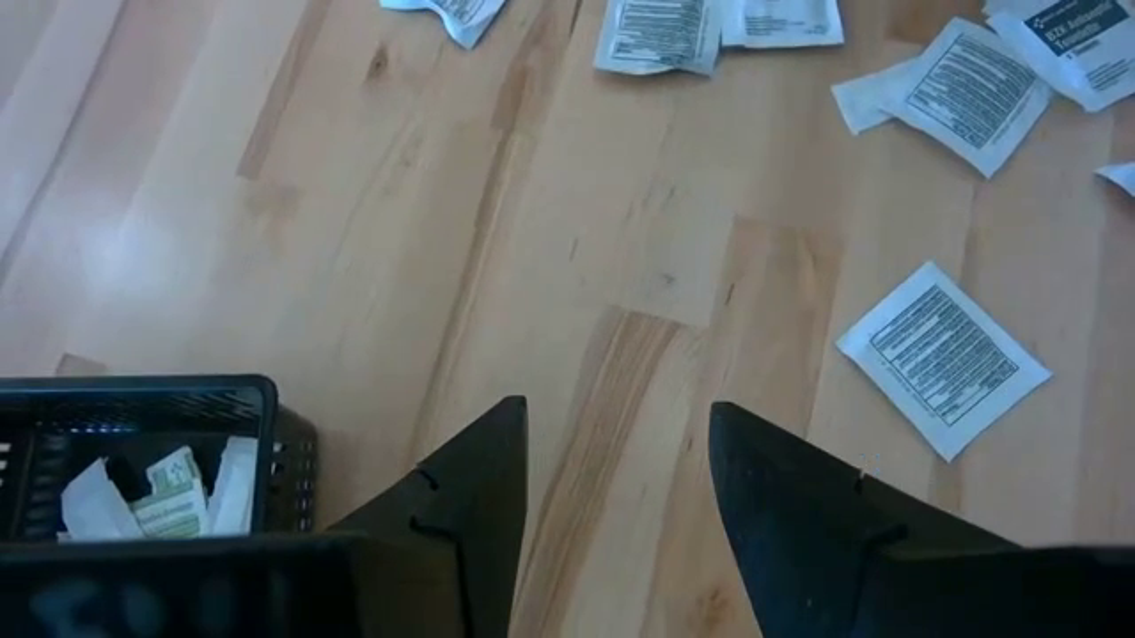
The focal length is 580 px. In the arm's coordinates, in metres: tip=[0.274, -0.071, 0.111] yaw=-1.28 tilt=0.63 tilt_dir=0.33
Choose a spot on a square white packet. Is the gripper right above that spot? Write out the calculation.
Square white packet: at (660, 36)
Going straight down, the gripper lands at: (611, 455)
Offset right in the picture ~ 0.026 m
Offset up in the picture ~ 0.176 m
Picture right, in the arm's axes = (cos(yaw), sin(yaw)) = (cos(-1.28), sin(-1.28)) = (0.287, -0.958)
Picture up, in the arm's axes = (-sin(yaw), cos(yaw)) = (0.958, 0.287)
Move = offset right * picture right + offset up * picture up = 0.026 * (0.287, -0.958) + 0.176 * (0.958, 0.287) = (0.176, 0.026) m
Target = tip + move = (0.274, -0.071) + (0.176, 0.026) = (0.450, -0.045) m
Distance to move = sqrt(0.176**2 + 0.026**2) = 0.178 m
Lined up (within 0.02 m)? 0.178 >= 0.02, so no
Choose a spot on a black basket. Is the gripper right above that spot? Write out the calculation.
Black basket: at (125, 419)
Going straight down, the gripper lands at: (611, 455)
Offset right in the picture ~ -0.180 m
Offset up in the picture ~ 0.014 m
Picture right, in the arm's axes = (cos(yaw), sin(yaw)) = (cos(-1.28), sin(-1.28)) = (0.287, -0.958)
Picture up, in the arm's axes = (-sin(yaw), cos(yaw)) = (0.958, 0.287)
Move = offset right * picture right + offset up * picture up = -0.180 * (0.287, -0.958) + 0.014 * (0.958, 0.287) = (-0.038, 0.176) m
Target = tip + move = (0.274, -0.071) + (-0.038, 0.176) = (0.236, 0.105) m
Distance to move = sqrt((-0.038)**2 + 0.176**2) = 0.180 m
Lined up (within 0.02 m)? 0.180 >= 0.02, so no
